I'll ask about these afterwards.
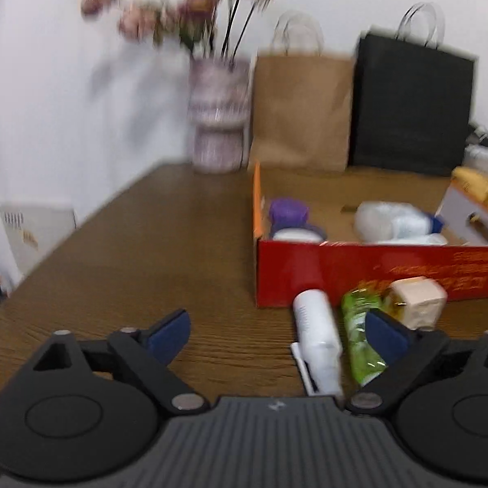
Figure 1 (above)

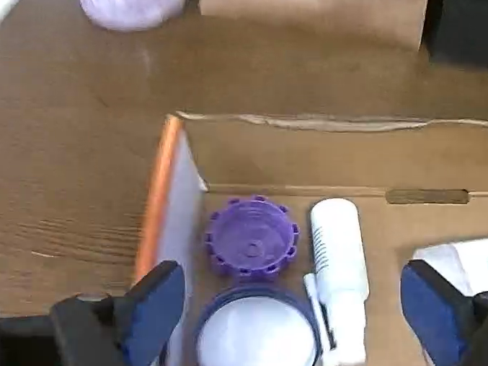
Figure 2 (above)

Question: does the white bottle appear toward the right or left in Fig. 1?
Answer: right

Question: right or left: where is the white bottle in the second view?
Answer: right

